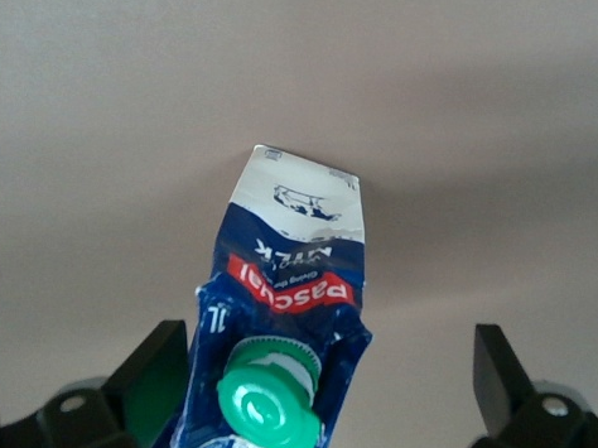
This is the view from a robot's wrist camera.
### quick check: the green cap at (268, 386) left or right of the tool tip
left

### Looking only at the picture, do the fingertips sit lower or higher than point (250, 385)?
higher

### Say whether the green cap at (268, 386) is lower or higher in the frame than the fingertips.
lower

